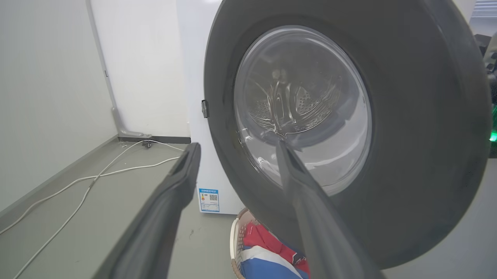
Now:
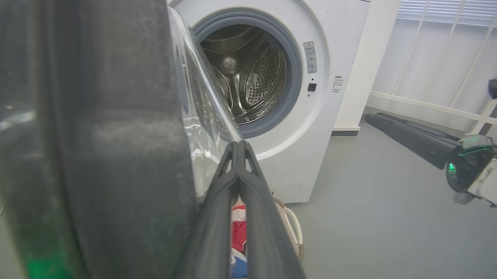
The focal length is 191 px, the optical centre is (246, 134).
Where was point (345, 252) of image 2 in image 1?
out of view
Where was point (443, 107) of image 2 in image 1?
out of view
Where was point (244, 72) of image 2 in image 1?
[295, 82]
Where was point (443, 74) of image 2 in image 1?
out of view
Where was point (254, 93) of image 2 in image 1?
[304, 103]
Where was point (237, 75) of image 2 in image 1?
[287, 85]
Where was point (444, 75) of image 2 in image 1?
out of view
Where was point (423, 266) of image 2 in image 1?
out of view
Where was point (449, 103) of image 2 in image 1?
out of view
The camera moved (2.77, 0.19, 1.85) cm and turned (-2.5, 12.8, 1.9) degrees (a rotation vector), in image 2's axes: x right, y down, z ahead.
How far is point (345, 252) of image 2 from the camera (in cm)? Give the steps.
Match in image 1: out of view, so can't triangulate
Depth by eye ~ 61.9 cm
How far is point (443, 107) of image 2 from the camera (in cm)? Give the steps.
Match in image 1: out of view, so can't triangulate
Depth by eye ~ 155.6 cm
